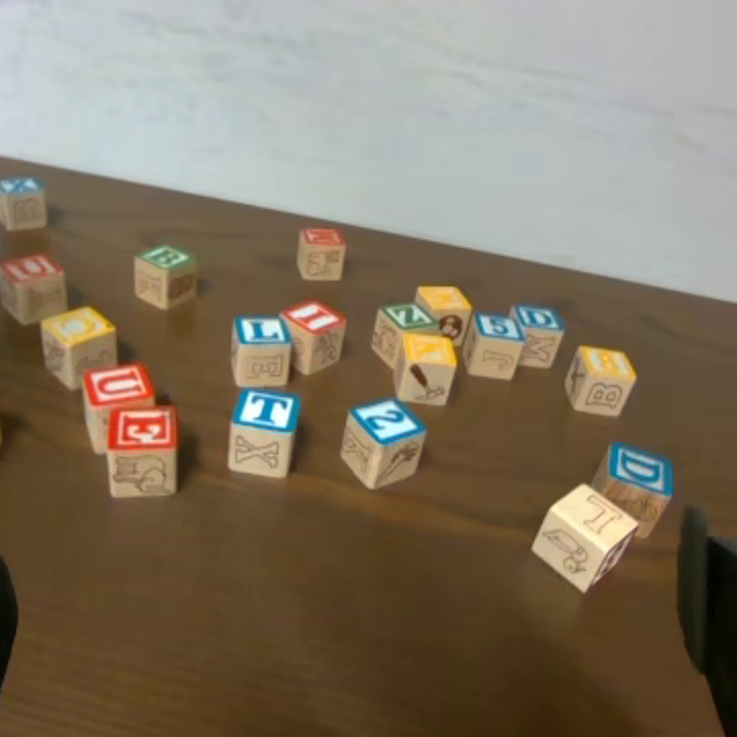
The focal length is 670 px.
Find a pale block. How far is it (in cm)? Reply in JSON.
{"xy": [383, 432], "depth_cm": 32.0}
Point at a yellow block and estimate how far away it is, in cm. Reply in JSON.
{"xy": [74, 326], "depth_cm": 35.7}
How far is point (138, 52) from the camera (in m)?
0.557
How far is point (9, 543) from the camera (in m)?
0.274
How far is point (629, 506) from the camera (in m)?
0.320
